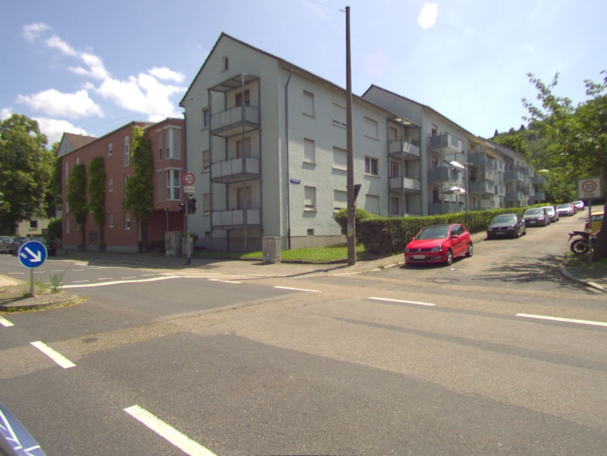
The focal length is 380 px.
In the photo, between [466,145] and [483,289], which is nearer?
[483,289]

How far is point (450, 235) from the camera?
14.2 metres

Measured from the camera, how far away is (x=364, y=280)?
12040 mm

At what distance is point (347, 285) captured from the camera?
1112 centimetres

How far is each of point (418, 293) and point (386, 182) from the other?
20914 millimetres

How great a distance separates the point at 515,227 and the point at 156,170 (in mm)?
23589

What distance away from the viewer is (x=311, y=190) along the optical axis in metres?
22.7

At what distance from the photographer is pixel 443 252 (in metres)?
13.7

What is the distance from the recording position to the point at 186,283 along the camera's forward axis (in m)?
12.1

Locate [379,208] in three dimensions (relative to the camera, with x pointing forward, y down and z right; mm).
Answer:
(28686, -1402, 5744)

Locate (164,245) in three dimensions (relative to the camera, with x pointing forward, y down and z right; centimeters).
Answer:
(2342, 105, -862)

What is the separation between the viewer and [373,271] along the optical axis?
14283 mm

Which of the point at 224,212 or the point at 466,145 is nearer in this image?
the point at 224,212

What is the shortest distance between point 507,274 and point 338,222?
1065 centimetres

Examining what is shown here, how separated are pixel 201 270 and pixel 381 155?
17.6 metres

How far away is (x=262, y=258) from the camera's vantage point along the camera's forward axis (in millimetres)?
18133

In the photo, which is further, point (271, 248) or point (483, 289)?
point (271, 248)

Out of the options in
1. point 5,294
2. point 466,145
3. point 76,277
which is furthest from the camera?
point 466,145

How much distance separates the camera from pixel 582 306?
7523 mm

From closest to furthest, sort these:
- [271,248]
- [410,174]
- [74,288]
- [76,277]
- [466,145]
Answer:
[74,288], [76,277], [271,248], [410,174], [466,145]

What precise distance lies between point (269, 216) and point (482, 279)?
1224cm

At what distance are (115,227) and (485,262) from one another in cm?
2625

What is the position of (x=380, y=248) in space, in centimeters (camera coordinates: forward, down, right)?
(1638, 87, 334)
